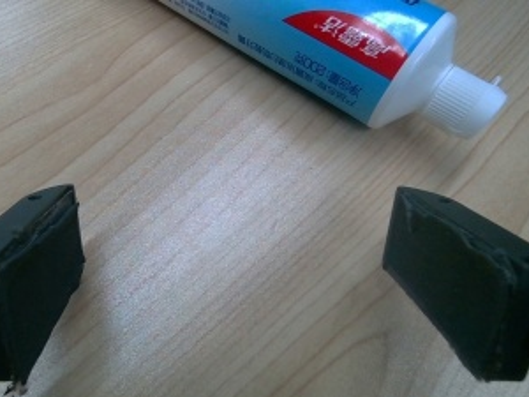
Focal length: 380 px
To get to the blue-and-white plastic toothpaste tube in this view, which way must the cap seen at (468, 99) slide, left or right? left
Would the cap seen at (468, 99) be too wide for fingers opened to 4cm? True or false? false
